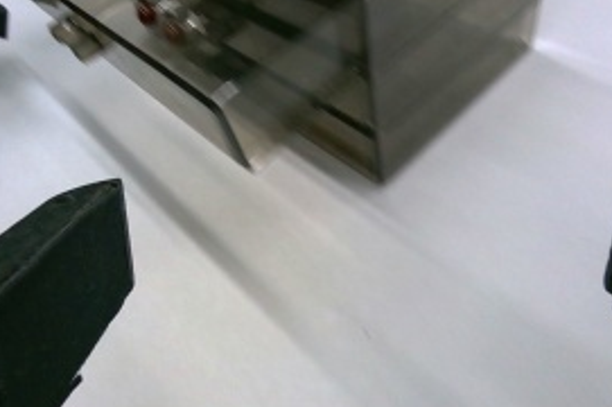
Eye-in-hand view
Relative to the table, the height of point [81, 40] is 3.4 inches.
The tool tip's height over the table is 4.0 inches.
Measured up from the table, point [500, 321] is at 0.0 inches.
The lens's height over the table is 7.4 inches.
